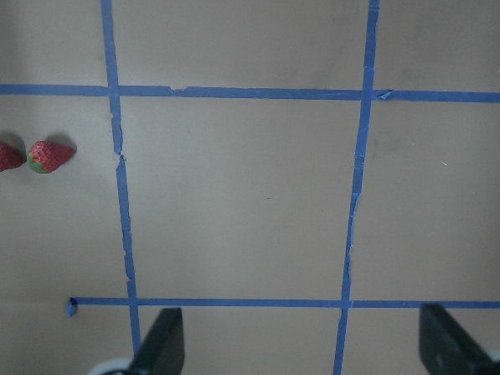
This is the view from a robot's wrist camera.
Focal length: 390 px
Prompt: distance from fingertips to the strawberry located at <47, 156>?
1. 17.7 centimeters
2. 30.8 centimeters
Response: 2

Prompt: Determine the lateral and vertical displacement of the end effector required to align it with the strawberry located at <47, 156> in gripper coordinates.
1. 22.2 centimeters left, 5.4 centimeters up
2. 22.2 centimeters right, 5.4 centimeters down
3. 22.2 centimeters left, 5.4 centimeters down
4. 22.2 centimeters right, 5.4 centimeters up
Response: 1

